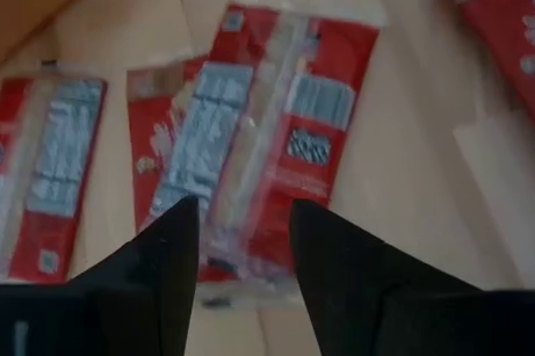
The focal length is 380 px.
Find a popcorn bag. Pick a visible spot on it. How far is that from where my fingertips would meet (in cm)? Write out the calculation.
Where the fingertips would meet: pixel (251, 216), depth ≈ 11.0 cm
Popcorn bag: pixel (23, 206), depth ≈ 28.3 cm
Forward = object depth - fingertip depth = 28.3 - 11.0 = 17.3 cm
Right of the fingertips ≈ -15.6 cm
Down from the fingertips ≈ 2.3 cm
Straight-line distance = sqrt(forward^2 + right^2 + down^2) = sqrt(17.3^2 + (-15.6)^2 + 2.3^2) = 23.4 cm
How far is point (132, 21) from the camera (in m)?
0.311
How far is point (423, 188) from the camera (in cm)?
21.4
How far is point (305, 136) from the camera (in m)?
0.221
